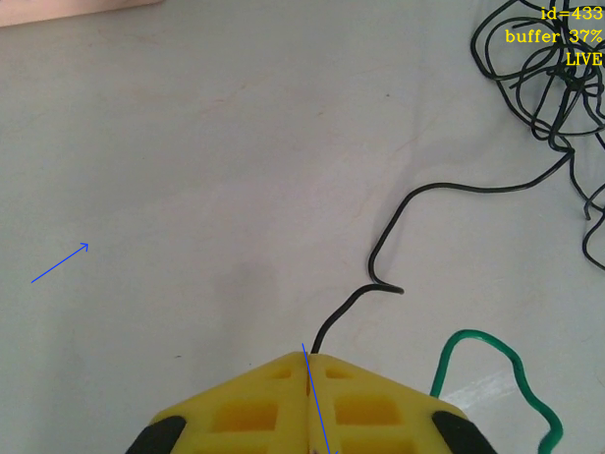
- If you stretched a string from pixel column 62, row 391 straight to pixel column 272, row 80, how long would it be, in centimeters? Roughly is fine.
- The estimated distance from pixel column 272, row 80 to pixel column 62, row 391 is 18 cm.
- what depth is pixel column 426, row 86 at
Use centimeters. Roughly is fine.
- Pixel column 426, row 86 lies at roughly 22 cm from the camera.
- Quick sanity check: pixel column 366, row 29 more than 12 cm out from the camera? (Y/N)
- Y
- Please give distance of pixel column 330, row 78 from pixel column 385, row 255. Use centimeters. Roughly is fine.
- Going straight from pixel column 330, row 78 to pixel column 385, row 255 covers 10 cm.
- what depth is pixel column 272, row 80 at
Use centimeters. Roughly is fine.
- Pixel column 272, row 80 lies at roughly 20 cm from the camera.
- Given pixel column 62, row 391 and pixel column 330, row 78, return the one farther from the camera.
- Ranking pixel column 62, row 391 and pixel column 330, row 78 by depth, the farther comes out as pixel column 330, row 78.
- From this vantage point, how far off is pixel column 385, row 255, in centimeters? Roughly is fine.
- From where the picture was taken, pixel column 385, row 255 is about 20 cm away.
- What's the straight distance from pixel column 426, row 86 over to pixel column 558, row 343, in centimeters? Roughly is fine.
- Measured in 3D, the distance from pixel column 426, row 86 to pixel column 558, row 343 is 16 cm.
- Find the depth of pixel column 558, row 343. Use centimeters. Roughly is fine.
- Seen from the camera, pixel column 558, row 343 lies at a depth of 20 cm.
